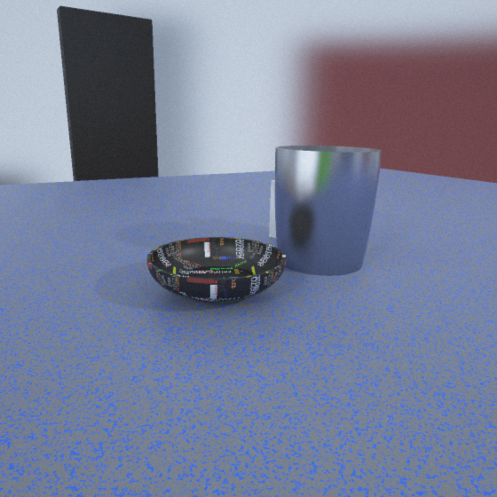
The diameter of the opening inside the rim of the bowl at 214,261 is 10.4 centimeters.
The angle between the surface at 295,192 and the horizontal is 88 degrees.
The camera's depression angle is 17 degrees.
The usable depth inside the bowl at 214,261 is 2.2 centimeters.
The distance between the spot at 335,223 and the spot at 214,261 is 11.2 centimeters.
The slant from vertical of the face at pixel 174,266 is 49 degrees.
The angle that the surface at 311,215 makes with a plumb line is 3 degrees.
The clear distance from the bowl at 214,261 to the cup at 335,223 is 2.5 centimeters.
